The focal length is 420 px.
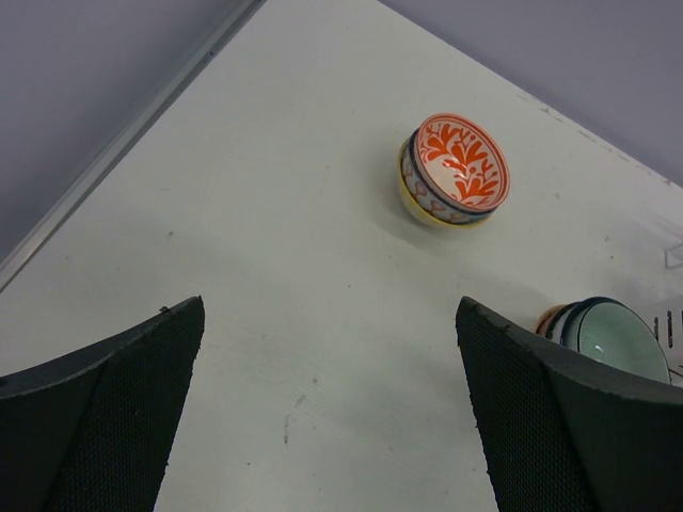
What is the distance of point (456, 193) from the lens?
1.519ft

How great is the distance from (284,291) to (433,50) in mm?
434

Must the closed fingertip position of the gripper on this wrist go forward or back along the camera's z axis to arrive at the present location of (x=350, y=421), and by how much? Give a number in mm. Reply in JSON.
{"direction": "forward", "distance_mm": 228}

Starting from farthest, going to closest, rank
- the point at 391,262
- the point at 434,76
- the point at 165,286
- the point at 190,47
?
1. the point at 434,76
2. the point at 190,47
3. the point at 391,262
4. the point at 165,286

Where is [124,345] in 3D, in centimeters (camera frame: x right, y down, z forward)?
(-5.5, 2.1, 10.2)

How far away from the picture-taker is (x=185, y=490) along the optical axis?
32.1 cm

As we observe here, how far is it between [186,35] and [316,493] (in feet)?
1.679

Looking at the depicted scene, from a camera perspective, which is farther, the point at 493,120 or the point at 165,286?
the point at 493,120

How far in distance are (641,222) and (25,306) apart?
2.449 feet

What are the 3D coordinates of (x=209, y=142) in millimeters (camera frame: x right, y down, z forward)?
(-148, -125, 441)

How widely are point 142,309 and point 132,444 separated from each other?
28.8 cm

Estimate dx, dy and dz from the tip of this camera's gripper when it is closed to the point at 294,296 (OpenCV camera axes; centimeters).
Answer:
(-4.5, 1.1, 25.6)

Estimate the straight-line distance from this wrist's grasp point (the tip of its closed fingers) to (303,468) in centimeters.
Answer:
25.6

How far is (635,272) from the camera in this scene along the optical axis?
1.829ft

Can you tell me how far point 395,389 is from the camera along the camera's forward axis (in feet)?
1.312

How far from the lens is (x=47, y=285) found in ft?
1.135

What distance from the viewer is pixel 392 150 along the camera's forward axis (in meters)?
0.510

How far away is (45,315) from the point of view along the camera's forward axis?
1.108 ft

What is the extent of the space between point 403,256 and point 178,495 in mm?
302

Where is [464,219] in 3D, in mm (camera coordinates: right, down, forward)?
(118, -41, 422)

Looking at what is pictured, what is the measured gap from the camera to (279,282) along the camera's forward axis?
0.406 metres

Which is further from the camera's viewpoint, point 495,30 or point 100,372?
point 495,30

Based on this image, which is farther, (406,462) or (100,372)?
(406,462)

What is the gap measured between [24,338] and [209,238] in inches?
6.58

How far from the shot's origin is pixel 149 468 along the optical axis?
0.363ft

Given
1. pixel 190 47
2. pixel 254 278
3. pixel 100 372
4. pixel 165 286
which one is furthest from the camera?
pixel 190 47

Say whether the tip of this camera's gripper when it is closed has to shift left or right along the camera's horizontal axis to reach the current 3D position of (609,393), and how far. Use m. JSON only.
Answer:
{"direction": "right", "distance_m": 0.051}
